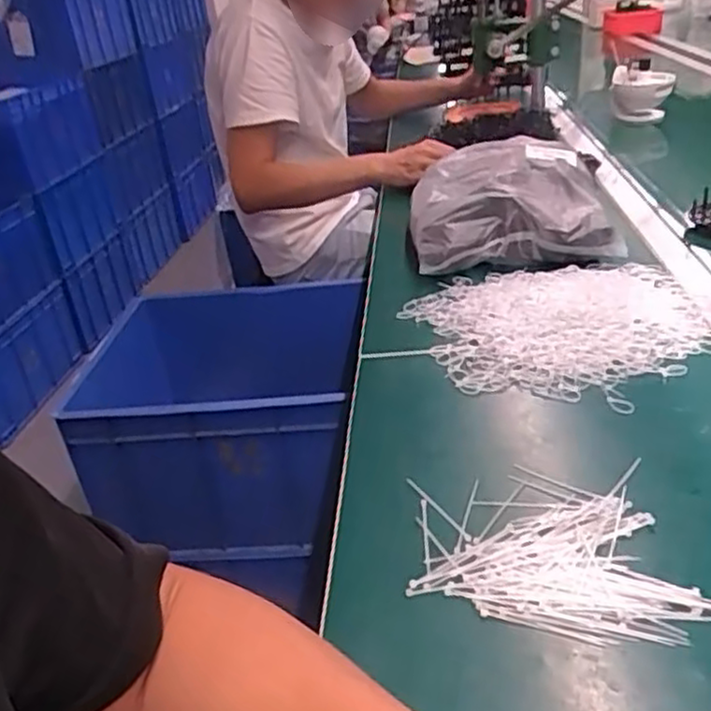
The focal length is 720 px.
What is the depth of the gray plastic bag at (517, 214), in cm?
96.9
